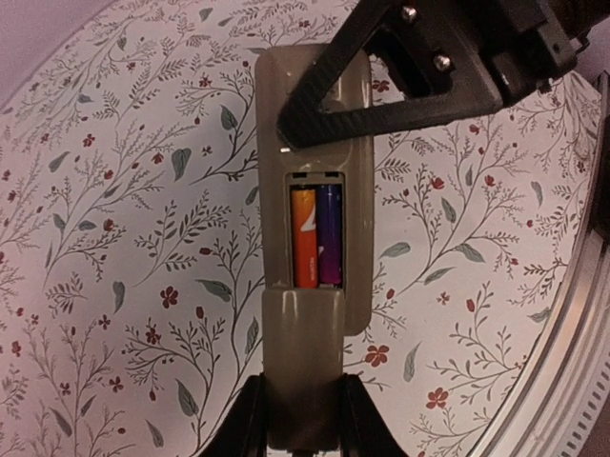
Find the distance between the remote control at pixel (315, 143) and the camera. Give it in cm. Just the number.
11.8

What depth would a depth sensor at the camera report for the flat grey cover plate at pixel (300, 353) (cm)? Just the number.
8.8

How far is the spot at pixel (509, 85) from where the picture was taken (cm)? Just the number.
9.0

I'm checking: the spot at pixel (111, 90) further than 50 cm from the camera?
no

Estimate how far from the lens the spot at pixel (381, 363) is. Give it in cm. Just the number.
22.5

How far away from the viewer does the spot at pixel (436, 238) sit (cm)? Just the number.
25.3

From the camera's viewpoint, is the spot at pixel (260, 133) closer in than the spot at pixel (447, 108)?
no

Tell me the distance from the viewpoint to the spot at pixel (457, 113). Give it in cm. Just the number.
10.2

